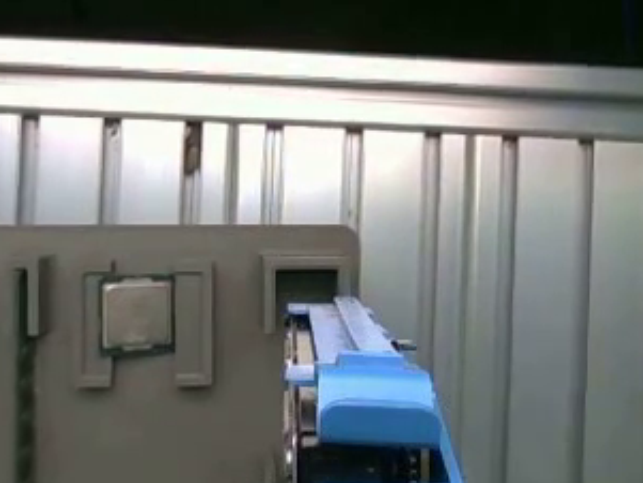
Operator: Distance from the surface at (550, 466) to the surface at (532, 248)? Round it.
Robot: I'd say 11 cm.
Operator: Say the depth of the surface at (633, 278). Round it.
Robot: 44 cm, roughly.
Operator: Is the surface at (485, 257) at less than 97 cm from the camera? Reply YES or NO.
Robot: YES.
